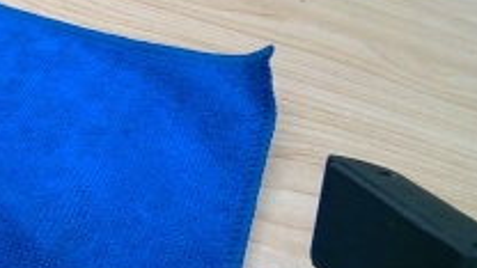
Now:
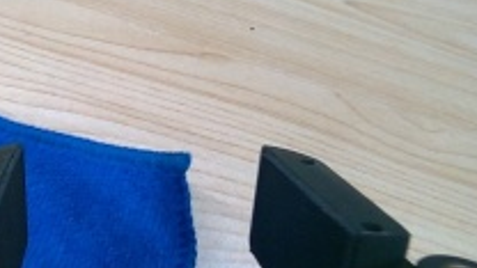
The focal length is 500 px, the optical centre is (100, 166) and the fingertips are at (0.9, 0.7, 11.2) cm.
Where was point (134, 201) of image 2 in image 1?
[226, 88]
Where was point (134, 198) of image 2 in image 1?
[226, 86]
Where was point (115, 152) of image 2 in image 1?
[211, 58]
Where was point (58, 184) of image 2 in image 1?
[165, 81]
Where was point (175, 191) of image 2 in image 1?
[259, 76]
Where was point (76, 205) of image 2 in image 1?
[181, 93]
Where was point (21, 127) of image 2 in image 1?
[137, 43]
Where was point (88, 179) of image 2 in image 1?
[190, 76]
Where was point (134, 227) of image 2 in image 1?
[227, 104]
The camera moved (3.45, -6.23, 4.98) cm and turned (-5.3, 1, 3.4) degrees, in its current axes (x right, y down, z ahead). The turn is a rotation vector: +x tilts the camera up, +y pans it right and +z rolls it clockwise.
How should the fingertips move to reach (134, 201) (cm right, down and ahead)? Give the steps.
In image 1: (226, 88)
Lens distortion: small
With the camera's turn undone = (226, 88) rotated by (5.3, -1, -3.4) degrees = (213, 33)
Disparity in y = 33 - 201 = -168 px
Pixels from centre = 33 - 166 = -133 px
Depth = (focal length × move down - pixels from centre × move ahead) / disparity = (500 × (-6.23) - (-133) × 4.98) / (-168) = (-3115 - (-662.34)) / (-168) = -2452.66 / (-168) = 14.6 cm
Right of the camera = (x - centre x) × depth / focal length = (134 - 100) × 14.6 / 500 = 1.0 cm
Down from the camera = (y - centre y) × depth / focal length = (201 - 166) × 14.6 / 500 = 1.0 cm
Offset = (right, down, depth) - fingertips = (1.0, 1.0, 14.6) - (0.9, 0.7, 11.2) = (0.1, 0.3, 3.4) cm
Between the fingers? no
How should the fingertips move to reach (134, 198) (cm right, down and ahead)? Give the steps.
In image 1: (226, 86)
Lens distortion: small
With the camera's turn undone = (226, 86) rotated by (5.3, -1, -3.4) degrees = (213, 31)
Disparity in y = 31 - 198 = -167 px
Pixels from centre = 31 - 166 = -135 px
Depth = (focal length × move down - pixels from centre × move ahead) / disparity = (500 × (-6.23) - (-135) × 4.98) / (-167) = (-3115 - (-672.3)) / (-167) = -2442.7 / (-167) = 14.6 cm
Right of the camera = (x - centre x) × depth / focal length = (134 - 100) × 14.6 / 500 = 1.0 cm
Down from the camera = (y - centre y) × depth / focal length = (198 - 166) × 14.6 / 500 = 0.9 cm
Offset = (right, down, depth) - fingertips = (1.0, 0.9, 14.6) - (0.9, 0.7, 11.2) = (0.1, 0.2, 3.4) cm
Between the fingers? no
